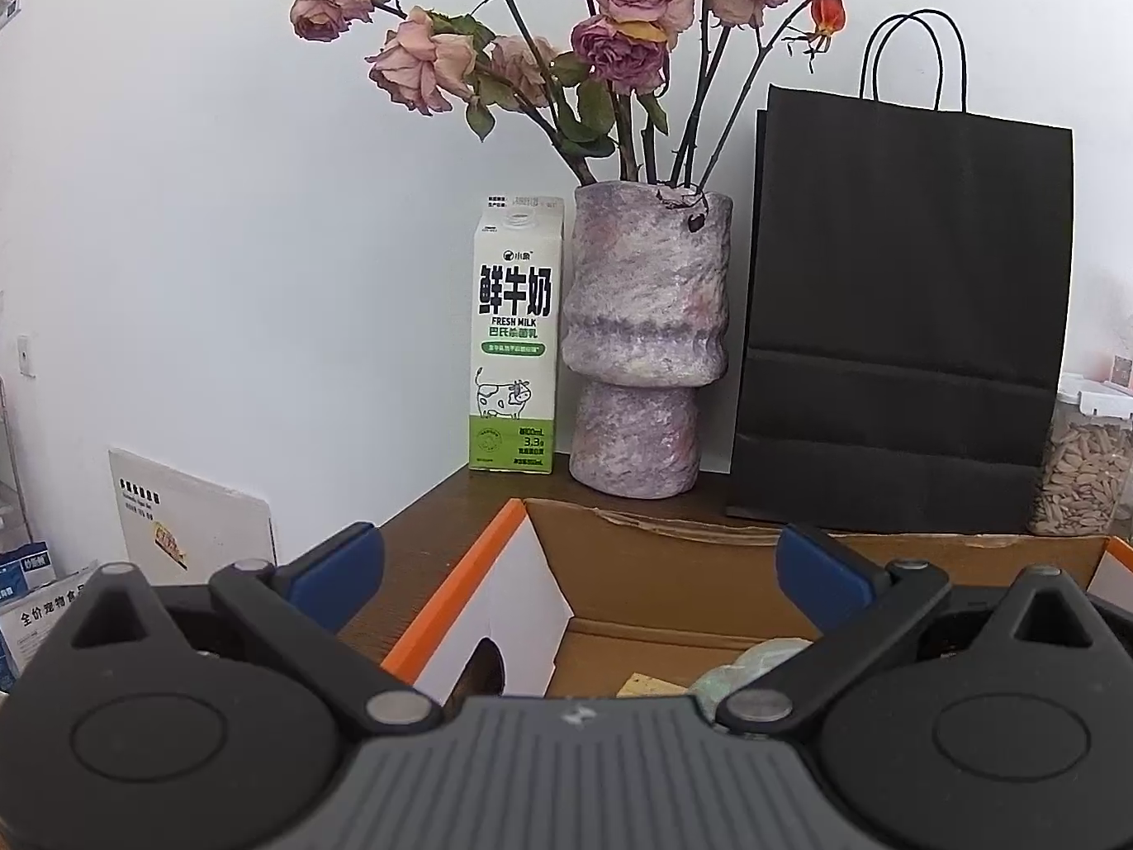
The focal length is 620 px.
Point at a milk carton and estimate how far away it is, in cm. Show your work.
Location: (519, 234)
Endpoints: (509, 470), (520, 197)
Apparent size = √((520 − 509)² + (470 − 197)²) = 273 px
True size ≈ 23.1 cm
Distance = focal length × true size ÷ apparent size = 620 × 23.1 ÷ 273 = 52.5 cm
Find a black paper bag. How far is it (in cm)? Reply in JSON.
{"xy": [914, 238], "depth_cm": 39.3}
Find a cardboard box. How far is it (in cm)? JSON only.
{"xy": [584, 600], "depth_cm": 29.2}
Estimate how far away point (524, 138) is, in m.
0.567
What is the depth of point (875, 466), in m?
0.418
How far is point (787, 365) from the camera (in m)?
0.428
